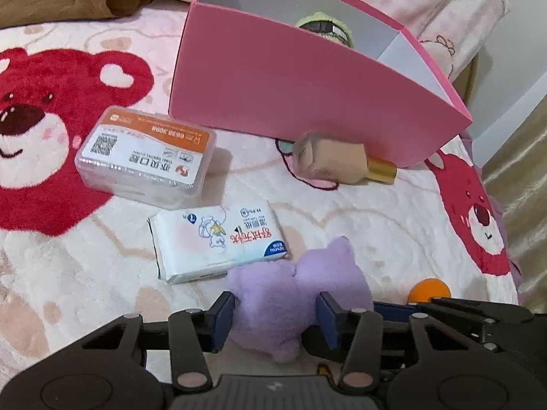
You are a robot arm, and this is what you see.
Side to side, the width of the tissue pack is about 4.3 centimeters.
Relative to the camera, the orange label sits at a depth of 17.1 centimeters.
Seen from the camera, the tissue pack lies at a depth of 16.7 centimeters.
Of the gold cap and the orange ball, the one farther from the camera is the gold cap.
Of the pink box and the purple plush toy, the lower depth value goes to the purple plush toy.
